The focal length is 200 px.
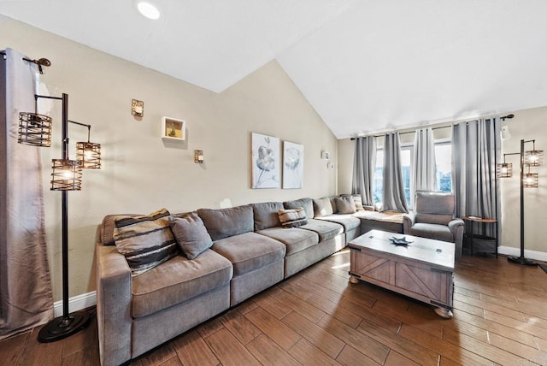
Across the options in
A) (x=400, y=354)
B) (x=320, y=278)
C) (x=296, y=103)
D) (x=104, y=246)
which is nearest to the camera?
(x=400, y=354)

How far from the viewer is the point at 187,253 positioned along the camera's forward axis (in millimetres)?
1772

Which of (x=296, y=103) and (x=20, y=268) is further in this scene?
(x=296, y=103)

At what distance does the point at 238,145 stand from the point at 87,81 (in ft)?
5.66

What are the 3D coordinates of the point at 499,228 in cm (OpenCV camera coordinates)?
(367, 74, 322)

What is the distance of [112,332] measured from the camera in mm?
1188

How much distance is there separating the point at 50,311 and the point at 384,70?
15.9 feet

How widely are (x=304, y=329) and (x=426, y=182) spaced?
3.88m

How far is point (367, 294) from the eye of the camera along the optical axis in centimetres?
207

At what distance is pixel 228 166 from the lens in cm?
290

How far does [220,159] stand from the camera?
280 cm

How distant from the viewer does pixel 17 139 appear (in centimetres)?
149

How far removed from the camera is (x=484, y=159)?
10.9 ft

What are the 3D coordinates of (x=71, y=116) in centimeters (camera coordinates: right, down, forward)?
(-180, -59, 176)

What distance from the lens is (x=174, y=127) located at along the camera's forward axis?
2.34 metres

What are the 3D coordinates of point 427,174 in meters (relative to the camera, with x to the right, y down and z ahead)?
(3.09, -0.16, 3.97)

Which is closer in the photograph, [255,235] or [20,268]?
[20,268]

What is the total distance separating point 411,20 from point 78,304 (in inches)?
183

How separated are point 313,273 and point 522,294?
7.04ft

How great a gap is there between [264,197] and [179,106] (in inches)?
73.0

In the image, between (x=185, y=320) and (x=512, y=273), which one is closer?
(x=185, y=320)

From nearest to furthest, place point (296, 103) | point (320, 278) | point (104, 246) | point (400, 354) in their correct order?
point (400, 354) → point (104, 246) → point (320, 278) → point (296, 103)

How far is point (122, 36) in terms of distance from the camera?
1787 millimetres
